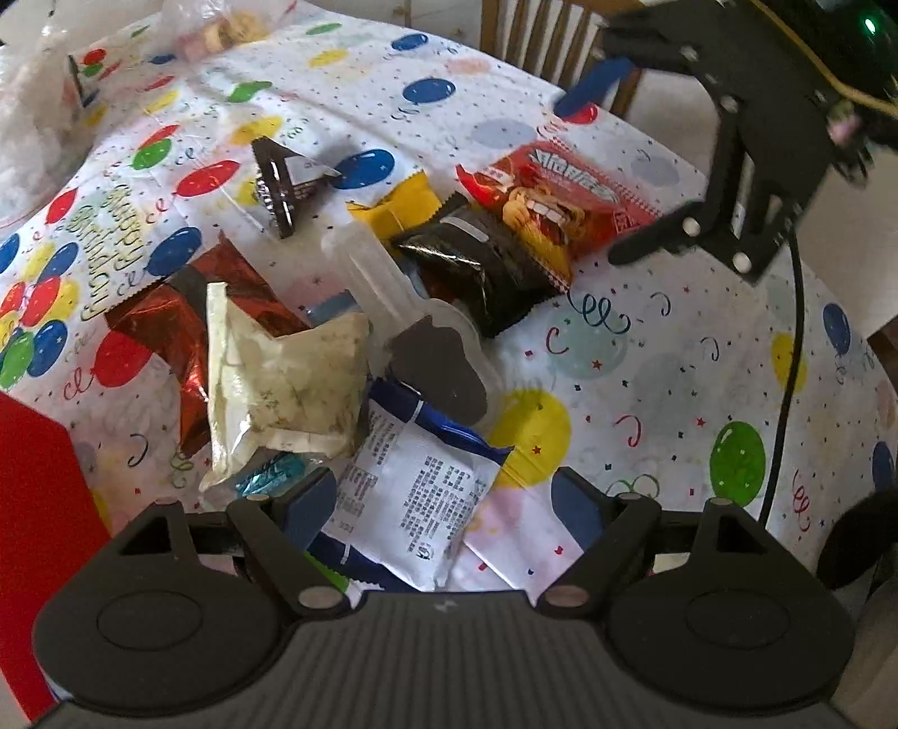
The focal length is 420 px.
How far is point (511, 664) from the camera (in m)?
0.046
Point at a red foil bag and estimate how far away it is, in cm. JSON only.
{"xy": [166, 317], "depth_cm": 16.0}
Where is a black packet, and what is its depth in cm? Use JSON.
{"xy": [463, 247], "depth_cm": 19.3}
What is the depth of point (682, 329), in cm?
21.9
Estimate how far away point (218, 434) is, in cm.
12.7
